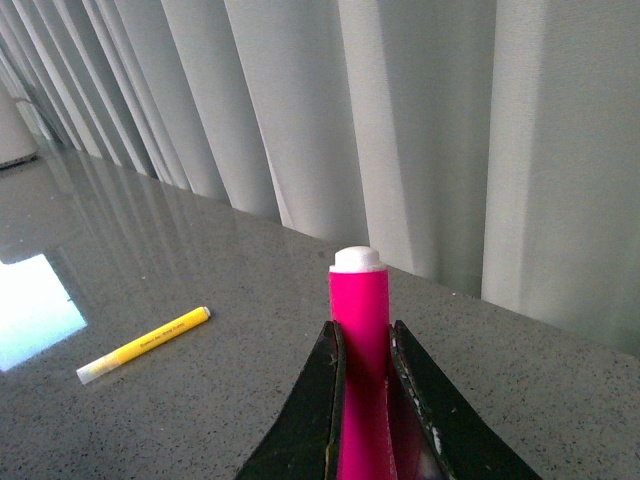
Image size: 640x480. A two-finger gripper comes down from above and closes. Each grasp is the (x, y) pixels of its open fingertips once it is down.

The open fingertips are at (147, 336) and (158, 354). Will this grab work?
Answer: Yes

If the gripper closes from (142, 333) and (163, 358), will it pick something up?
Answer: Yes

